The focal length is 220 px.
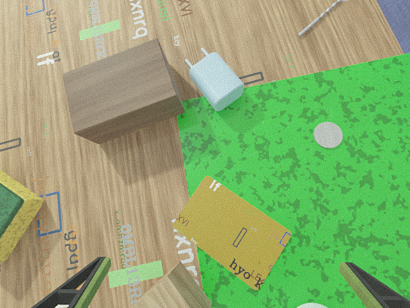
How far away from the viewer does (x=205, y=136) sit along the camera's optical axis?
20.7 cm

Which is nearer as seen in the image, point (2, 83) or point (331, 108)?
point (331, 108)

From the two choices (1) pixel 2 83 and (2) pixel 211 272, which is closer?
(2) pixel 211 272

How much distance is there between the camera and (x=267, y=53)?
21.8 cm

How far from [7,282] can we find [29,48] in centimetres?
24.2

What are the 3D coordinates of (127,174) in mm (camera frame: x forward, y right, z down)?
(208, -73, 20)

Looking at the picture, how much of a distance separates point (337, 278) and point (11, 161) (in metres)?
0.315

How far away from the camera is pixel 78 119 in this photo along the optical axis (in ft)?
0.603

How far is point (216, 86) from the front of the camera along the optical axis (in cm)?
19.1

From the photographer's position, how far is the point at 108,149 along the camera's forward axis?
0.215 meters

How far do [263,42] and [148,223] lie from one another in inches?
8.05

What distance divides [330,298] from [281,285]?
1.43 inches

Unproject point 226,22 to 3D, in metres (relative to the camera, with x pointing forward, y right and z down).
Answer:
(0.231, 0.022, -0.136)

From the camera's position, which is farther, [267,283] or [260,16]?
[260,16]

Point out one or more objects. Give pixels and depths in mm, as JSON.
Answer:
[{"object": "block", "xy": [122, 93], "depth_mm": 184}, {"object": "plug", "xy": [215, 80], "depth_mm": 192}, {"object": "card", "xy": [232, 232], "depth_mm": 186}, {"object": "coin", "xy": [328, 134], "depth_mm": 193}]

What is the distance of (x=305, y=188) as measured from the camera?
18.8cm

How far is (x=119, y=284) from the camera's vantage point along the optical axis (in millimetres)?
188

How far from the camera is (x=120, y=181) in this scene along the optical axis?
0.207m
